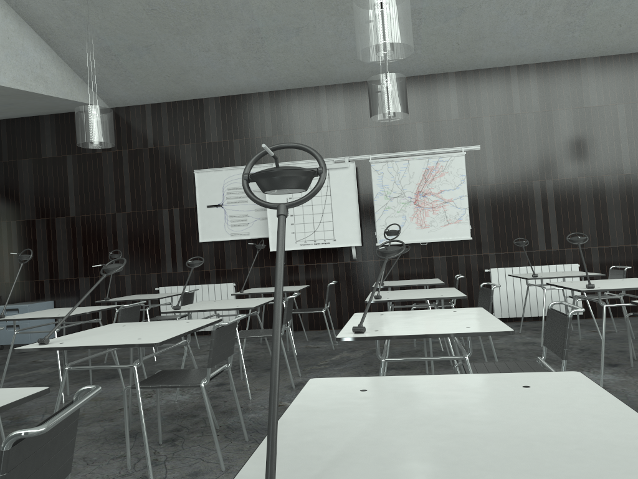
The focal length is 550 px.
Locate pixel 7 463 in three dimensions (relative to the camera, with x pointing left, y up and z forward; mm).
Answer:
(588, -421, 1042)

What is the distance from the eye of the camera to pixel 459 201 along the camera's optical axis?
274 inches

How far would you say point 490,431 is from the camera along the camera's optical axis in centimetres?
101

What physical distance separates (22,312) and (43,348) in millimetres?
5518

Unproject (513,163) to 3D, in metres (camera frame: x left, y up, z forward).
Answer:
(-2.47, 0.97, 7.00)

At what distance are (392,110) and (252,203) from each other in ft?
9.66

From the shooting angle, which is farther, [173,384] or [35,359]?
[35,359]

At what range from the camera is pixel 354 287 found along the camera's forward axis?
724 cm

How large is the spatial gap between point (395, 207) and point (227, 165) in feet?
7.73

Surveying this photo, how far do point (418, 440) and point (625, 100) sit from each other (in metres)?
7.21

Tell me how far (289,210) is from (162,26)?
262 cm

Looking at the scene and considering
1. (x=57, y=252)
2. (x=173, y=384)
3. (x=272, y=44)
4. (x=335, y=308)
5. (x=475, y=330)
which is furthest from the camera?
(x=57, y=252)

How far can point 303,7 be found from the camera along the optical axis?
607cm

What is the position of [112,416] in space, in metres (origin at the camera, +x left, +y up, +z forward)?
(1.39, -1.19, 3.72)

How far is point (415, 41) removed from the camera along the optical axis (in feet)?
21.7

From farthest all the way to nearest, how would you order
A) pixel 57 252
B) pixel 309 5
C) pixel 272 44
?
pixel 57 252
pixel 272 44
pixel 309 5

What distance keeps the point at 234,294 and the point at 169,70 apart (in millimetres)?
3236

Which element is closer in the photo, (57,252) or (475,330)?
(475,330)

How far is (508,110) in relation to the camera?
7056 millimetres

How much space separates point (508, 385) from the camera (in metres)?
1.32

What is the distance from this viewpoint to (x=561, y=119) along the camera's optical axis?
274 inches

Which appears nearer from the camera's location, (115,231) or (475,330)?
(475,330)

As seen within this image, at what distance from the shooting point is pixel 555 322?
254 centimetres
